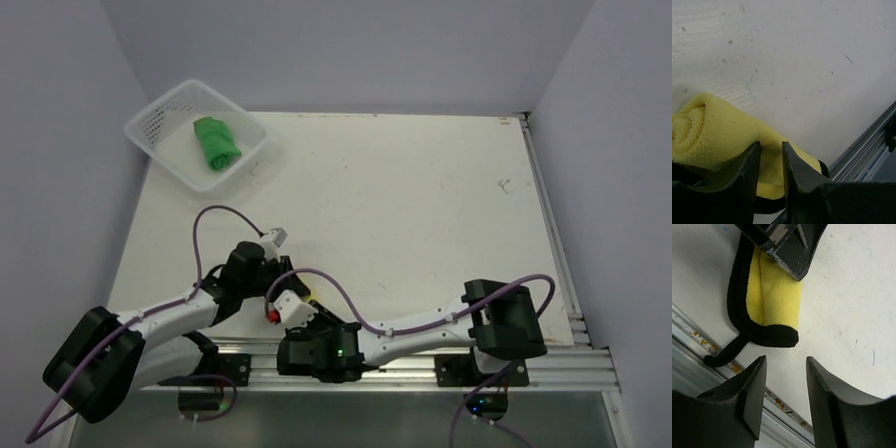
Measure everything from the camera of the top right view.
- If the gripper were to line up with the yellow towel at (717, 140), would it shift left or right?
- left
